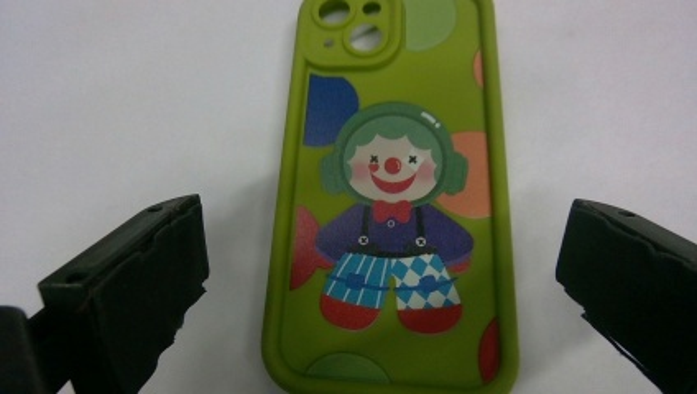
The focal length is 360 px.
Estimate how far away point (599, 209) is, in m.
0.08
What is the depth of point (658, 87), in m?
0.13
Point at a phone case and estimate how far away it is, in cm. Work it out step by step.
Pixel: (390, 316)
Opposite edges: (278, 196), (507, 196)
Apparent span = 507 - 278 = 229 px
True span ≈ 7.4 cm
Depth = focal length × true span / apparent span = 360 × 7.4 / 229 = 11.6 cm
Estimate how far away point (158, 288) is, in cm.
7.1
